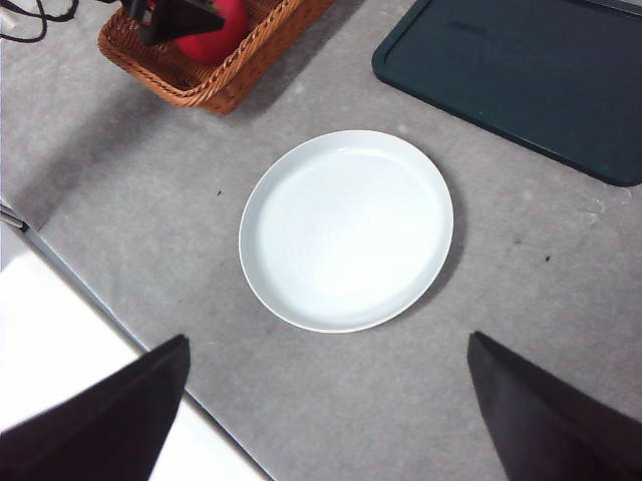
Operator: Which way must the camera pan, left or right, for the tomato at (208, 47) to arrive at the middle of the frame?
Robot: left
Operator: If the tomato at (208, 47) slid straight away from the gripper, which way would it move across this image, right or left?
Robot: left
